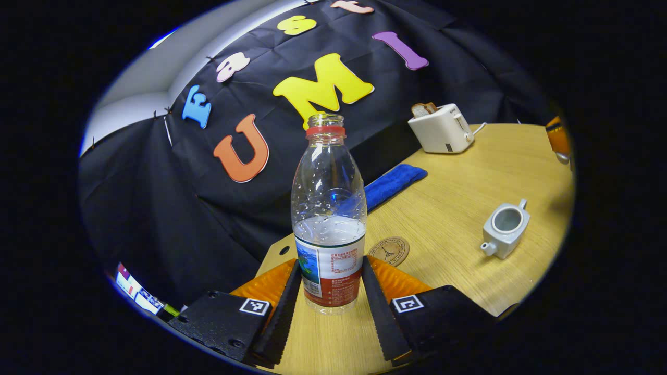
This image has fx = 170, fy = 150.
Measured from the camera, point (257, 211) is 70.0 cm away.
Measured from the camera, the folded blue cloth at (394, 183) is 48.0 cm away.
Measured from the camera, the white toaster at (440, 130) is 38.4 cm away.
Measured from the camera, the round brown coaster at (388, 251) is 26.4 cm away.
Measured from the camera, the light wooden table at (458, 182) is 31.9 cm away.
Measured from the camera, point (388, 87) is 50.7 cm away.
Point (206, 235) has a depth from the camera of 59.6 cm.
